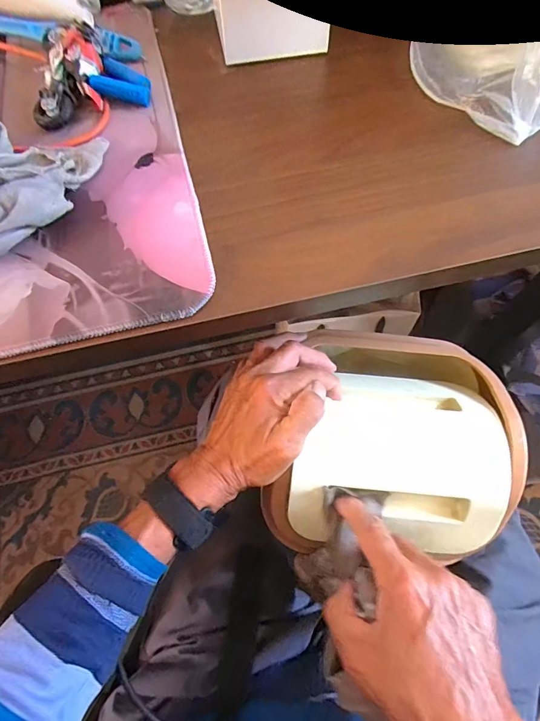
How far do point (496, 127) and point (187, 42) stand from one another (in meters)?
0.314

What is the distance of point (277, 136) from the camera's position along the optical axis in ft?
1.134

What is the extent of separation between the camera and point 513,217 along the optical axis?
0.306 m

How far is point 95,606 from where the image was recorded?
10.07 inches

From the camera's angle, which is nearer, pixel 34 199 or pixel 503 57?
pixel 34 199

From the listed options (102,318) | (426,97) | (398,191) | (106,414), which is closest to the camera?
(102,318)

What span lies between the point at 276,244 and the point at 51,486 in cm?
95.6

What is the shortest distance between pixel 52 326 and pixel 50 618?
18.6cm

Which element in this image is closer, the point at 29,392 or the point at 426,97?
the point at 426,97

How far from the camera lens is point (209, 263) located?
28.8cm

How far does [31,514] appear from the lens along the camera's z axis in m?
0.946

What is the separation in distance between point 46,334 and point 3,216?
0.282 feet

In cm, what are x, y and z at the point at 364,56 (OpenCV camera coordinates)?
(9.4, -30.2, 39.0)

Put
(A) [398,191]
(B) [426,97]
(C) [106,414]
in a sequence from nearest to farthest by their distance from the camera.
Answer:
(A) [398,191] < (B) [426,97] < (C) [106,414]

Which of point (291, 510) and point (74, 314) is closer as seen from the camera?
point (74, 314)

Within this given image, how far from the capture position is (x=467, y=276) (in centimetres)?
30.0

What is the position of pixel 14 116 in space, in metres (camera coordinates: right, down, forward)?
(-0.241, -0.230, 0.370)

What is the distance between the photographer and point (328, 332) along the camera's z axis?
42.8 centimetres

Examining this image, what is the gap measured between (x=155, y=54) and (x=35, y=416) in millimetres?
960

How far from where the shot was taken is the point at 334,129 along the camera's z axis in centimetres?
35.0

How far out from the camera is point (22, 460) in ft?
3.313

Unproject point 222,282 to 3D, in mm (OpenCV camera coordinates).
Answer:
(-34, -56, 284)

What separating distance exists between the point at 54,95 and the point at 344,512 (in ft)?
1.422
